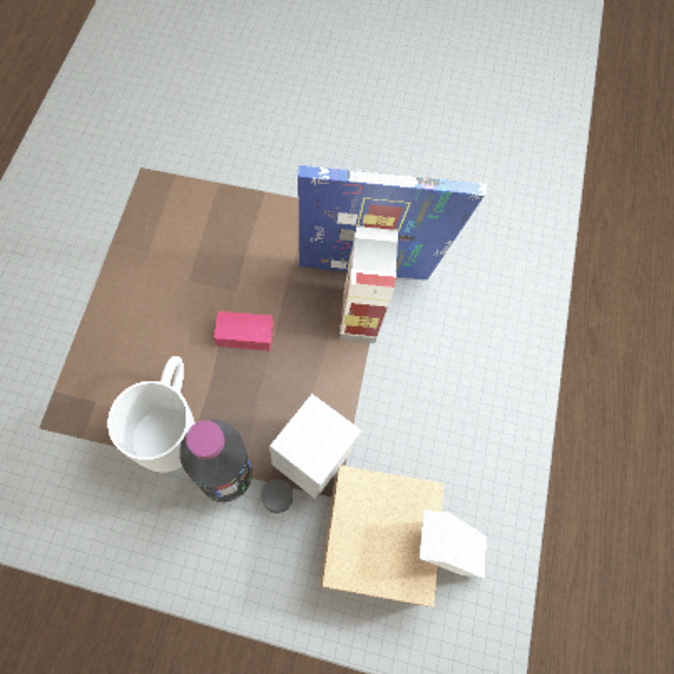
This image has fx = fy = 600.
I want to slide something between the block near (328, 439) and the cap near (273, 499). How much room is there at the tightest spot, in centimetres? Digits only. 0.7
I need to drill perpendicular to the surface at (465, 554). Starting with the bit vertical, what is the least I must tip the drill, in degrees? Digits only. 59
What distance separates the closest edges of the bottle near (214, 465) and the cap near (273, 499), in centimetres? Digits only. 1.6
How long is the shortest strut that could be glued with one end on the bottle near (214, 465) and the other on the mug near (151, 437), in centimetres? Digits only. 0.9
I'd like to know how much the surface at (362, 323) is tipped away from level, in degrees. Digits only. 90
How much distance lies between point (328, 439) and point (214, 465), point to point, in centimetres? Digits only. 11.6
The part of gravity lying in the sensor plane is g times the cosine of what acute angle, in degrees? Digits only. 66
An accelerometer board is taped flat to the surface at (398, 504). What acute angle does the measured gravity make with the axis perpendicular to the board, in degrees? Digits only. 0
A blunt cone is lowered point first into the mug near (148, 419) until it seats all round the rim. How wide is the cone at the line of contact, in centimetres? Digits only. 7.4
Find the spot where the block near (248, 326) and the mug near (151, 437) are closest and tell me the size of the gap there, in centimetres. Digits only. 4.9
